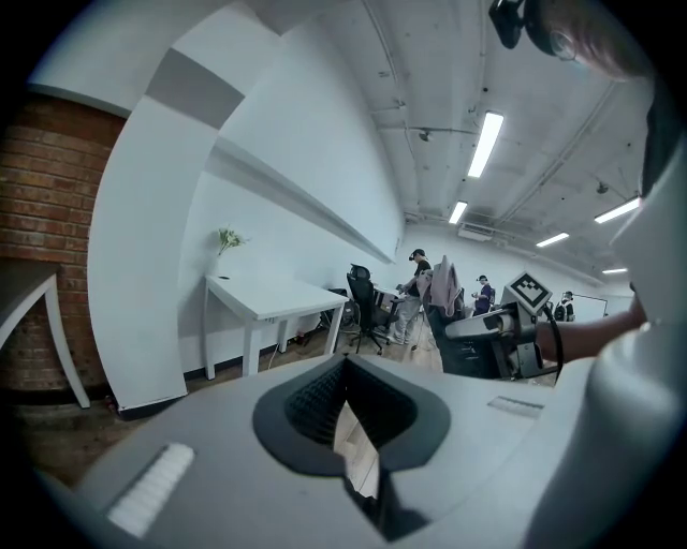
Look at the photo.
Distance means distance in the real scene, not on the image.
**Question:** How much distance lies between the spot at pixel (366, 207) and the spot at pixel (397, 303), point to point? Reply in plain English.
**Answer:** Close to 1.47m.

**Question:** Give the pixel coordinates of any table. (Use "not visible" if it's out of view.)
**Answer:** (276, 297)

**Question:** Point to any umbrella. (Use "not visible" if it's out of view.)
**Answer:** not visible

